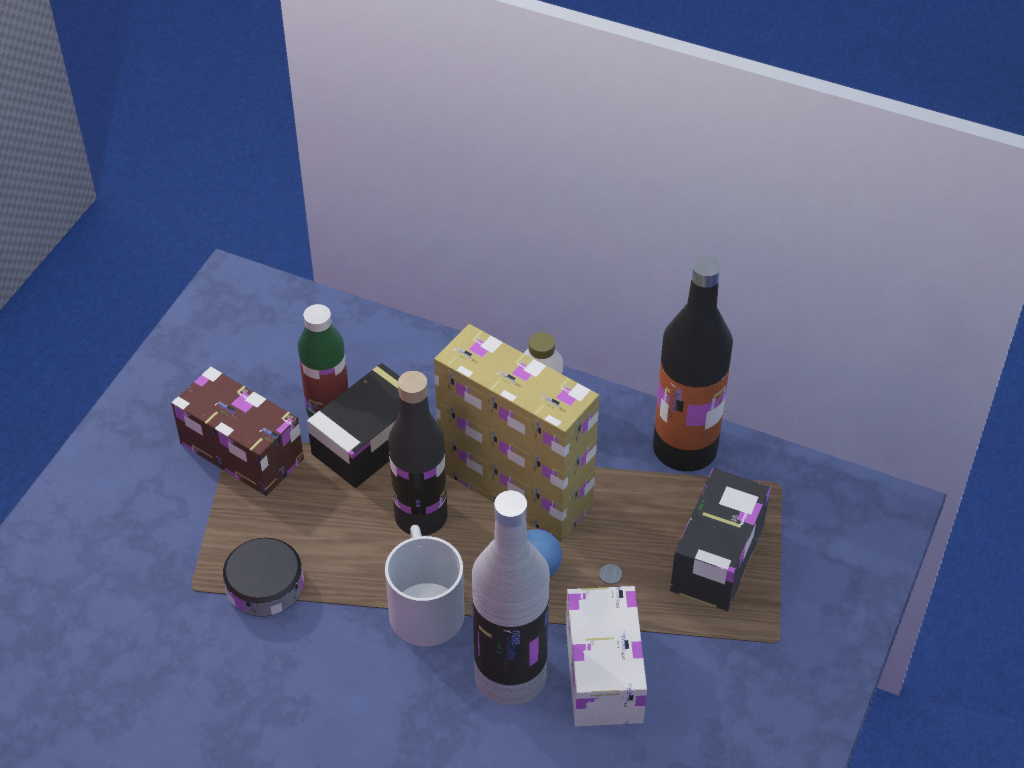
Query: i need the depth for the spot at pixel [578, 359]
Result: 8.4 ft
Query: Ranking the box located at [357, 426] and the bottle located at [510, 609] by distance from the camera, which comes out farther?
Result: the box
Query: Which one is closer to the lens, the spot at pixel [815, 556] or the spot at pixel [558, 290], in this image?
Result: the spot at pixel [815, 556]
